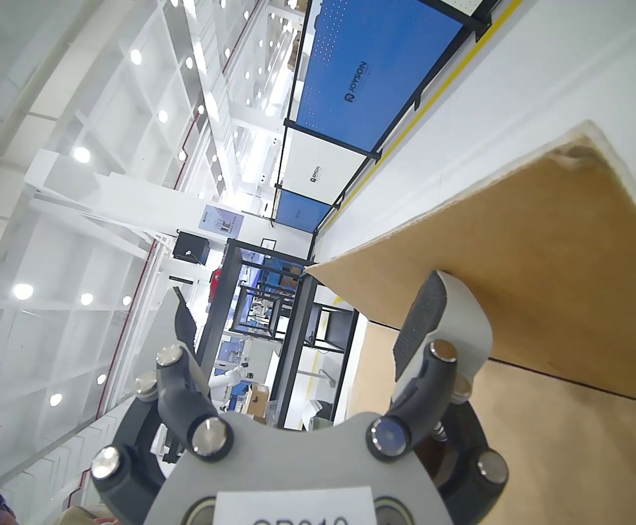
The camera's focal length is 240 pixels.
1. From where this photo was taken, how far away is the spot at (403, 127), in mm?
About 2572 mm from the camera.
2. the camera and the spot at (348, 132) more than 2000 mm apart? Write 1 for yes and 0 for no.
1
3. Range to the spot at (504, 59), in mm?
Looks like 1284 mm.
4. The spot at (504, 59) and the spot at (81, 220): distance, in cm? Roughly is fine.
Around 518 cm.
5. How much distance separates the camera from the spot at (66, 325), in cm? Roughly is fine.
Close to 356 cm.
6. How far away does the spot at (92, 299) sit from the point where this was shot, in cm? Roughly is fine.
It's about 399 cm away.
